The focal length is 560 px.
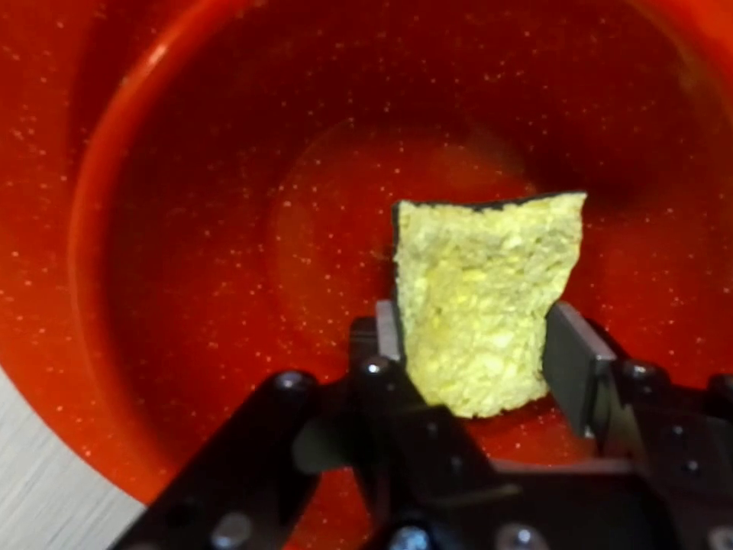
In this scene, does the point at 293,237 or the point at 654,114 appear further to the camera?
the point at 293,237

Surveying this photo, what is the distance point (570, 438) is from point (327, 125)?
0.126 metres

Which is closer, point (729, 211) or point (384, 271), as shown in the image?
point (729, 211)

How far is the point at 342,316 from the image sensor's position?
187mm

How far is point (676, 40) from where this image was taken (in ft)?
0.432

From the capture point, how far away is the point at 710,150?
0.146 metres

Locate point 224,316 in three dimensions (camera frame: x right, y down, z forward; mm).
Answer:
(-44, 13, 174)

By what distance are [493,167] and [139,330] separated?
0.377 ft

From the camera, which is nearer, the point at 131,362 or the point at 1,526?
the point at 131,362

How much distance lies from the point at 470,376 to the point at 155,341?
9.1cm

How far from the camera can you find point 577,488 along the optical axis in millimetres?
94

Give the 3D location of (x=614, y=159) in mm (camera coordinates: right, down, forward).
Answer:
(71, -33, 161)

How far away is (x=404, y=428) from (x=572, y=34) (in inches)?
4.20

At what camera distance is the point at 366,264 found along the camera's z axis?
18.2cm

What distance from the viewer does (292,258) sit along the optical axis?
180 mm

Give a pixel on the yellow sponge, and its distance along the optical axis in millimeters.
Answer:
(489, 298), 156 millimeters

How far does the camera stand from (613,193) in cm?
16.8

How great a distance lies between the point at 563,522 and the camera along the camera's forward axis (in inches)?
3.41
